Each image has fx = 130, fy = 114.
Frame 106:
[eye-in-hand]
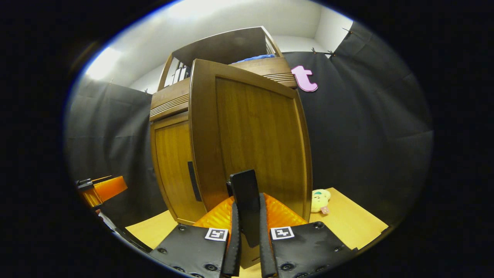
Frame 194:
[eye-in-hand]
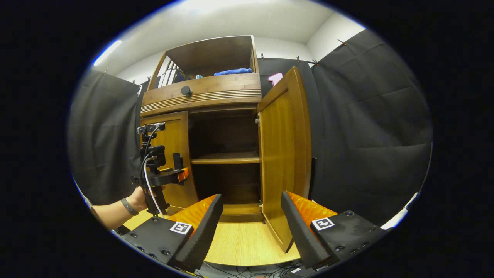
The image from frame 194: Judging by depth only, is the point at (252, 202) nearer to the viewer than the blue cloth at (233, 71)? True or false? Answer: false
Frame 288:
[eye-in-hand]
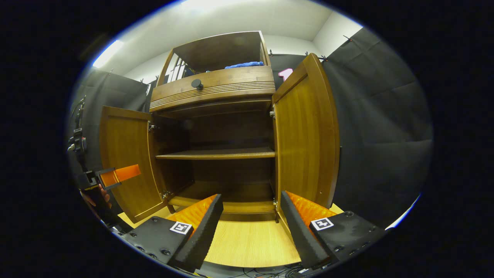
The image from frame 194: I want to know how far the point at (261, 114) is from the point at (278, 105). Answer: The distance of the point at (261, 114) from the point at (278, 105) is about 16.7 cm.
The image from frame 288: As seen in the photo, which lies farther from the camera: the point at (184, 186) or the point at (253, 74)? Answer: Comparing the point at (253, 74) and the point at (184, 186), the more distant object is the point at (184, 186).
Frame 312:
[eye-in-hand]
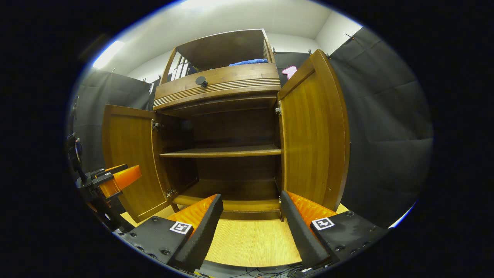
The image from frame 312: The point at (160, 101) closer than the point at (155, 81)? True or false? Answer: true
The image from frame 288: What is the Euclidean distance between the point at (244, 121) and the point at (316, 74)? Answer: A straight line from the point at (244, 121) to the point at (316, 74) would be 63.6 cm long.
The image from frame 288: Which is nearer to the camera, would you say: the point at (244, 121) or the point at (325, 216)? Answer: The nearer to the camera, of the point at (244, 121) and the point at (325, 216), is the point at (325, 216).
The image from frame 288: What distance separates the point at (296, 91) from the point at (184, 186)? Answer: The segment joining the point at (296, 91) and the point at (184, 186) has a length of 79.2 cm.
